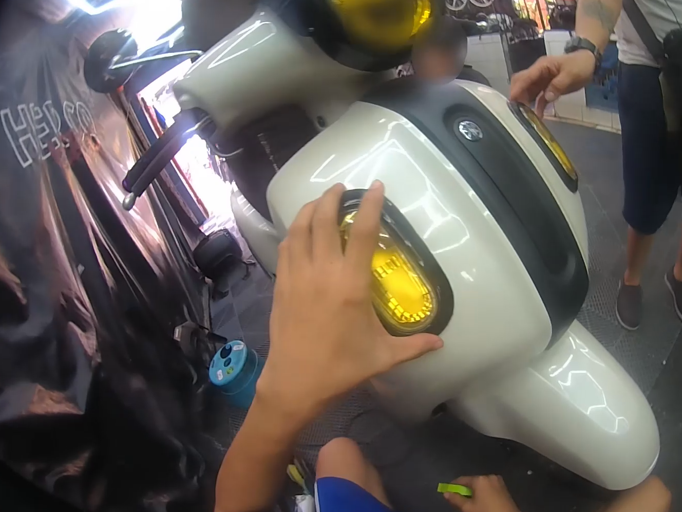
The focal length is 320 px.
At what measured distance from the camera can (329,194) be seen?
0.862ft

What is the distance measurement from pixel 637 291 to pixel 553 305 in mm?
982

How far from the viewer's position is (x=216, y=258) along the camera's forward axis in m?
2.198

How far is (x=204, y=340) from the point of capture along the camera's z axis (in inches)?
60.54

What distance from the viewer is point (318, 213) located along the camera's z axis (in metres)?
0.251

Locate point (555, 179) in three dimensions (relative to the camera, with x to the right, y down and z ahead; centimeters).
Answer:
(24.8, -9.7, 30.5)

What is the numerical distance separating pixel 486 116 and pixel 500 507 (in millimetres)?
538

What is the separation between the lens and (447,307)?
0.872ft

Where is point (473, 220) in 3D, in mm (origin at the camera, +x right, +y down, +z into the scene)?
(116, -33, 261)

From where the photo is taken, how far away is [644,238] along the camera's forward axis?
628mm

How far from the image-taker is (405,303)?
0.856 feet

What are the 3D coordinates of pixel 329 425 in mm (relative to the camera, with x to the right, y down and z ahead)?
(-67, 597, 1015)

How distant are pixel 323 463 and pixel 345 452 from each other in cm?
5.9

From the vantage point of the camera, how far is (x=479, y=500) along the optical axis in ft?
1.118

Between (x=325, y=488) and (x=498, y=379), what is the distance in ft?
1.392

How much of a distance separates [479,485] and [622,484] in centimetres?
23.6

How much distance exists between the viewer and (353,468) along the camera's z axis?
555 mm
